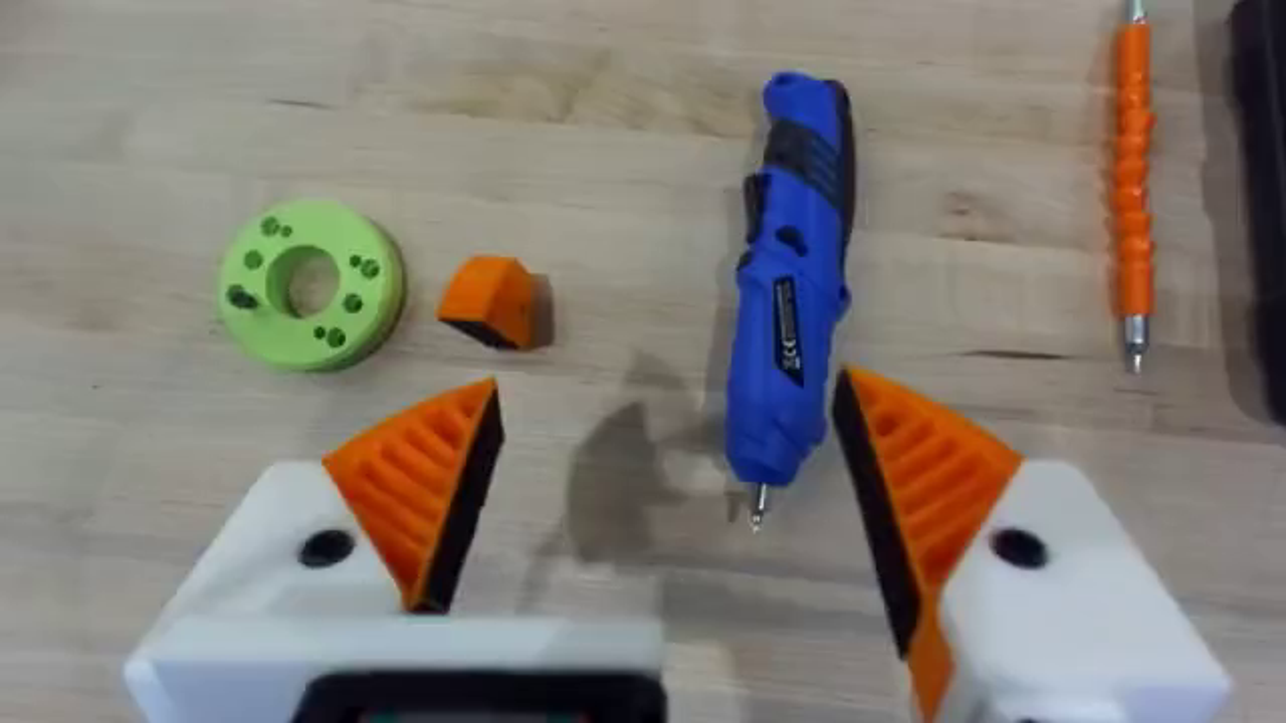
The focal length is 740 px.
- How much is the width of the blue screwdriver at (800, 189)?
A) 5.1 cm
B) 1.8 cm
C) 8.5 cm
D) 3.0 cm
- A)
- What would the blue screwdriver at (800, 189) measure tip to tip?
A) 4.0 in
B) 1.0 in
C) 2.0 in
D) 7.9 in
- D)
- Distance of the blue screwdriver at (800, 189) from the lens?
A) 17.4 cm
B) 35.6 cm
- B)
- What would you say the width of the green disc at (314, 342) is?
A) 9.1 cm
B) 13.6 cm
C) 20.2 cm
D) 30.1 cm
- A)
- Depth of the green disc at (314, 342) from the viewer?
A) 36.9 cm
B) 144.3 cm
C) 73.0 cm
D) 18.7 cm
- A)
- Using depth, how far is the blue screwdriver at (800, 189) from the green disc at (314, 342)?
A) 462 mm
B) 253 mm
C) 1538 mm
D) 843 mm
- B)
